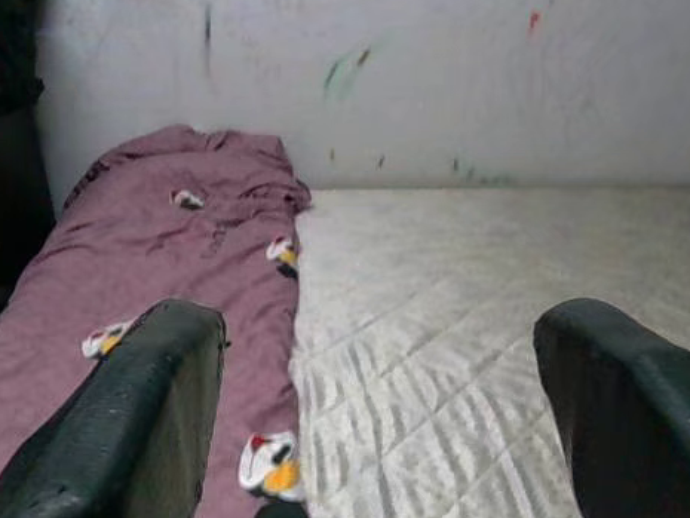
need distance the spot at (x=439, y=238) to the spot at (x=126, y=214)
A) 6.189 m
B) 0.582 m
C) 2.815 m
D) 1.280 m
B)
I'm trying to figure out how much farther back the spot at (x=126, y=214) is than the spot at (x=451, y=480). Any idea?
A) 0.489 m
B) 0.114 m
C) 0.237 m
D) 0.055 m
A)
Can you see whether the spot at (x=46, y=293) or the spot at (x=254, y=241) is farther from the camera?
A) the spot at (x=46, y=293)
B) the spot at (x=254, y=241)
B)
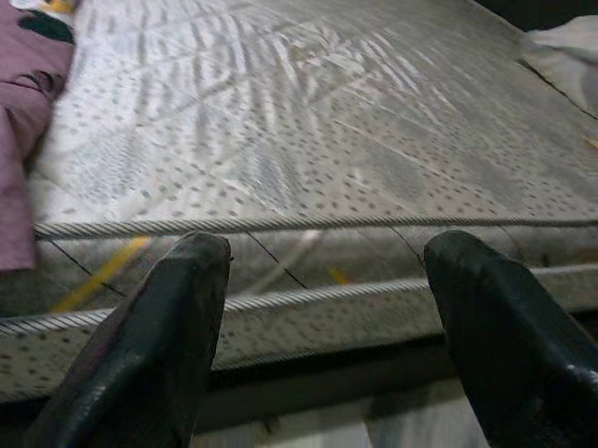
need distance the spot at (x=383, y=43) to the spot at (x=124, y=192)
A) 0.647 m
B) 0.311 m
A)
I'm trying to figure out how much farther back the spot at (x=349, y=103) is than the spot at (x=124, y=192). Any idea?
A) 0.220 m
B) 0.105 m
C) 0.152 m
A)
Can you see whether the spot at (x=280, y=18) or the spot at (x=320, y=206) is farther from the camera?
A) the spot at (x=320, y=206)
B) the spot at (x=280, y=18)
B)
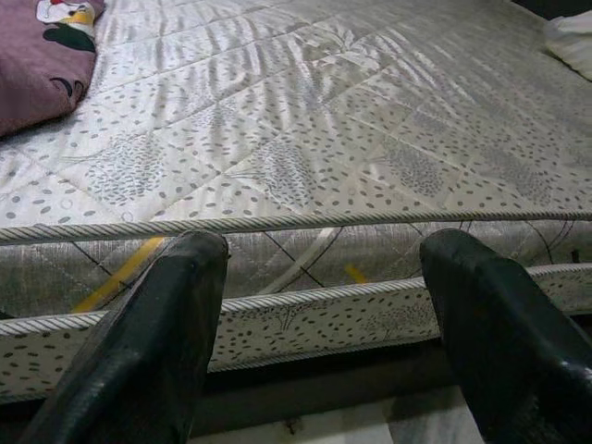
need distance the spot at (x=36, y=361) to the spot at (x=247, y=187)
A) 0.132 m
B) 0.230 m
B)
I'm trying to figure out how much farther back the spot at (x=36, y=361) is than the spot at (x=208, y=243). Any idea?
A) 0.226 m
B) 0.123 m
A)
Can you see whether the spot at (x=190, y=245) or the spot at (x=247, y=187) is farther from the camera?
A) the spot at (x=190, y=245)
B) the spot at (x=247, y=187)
B)
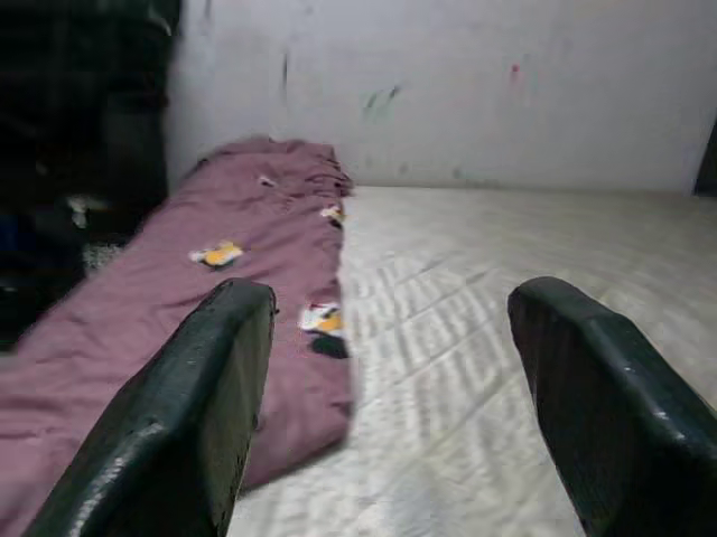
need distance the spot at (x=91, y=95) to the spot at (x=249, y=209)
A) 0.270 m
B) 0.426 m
B)
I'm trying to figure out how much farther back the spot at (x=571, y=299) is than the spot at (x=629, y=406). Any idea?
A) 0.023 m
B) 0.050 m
A)
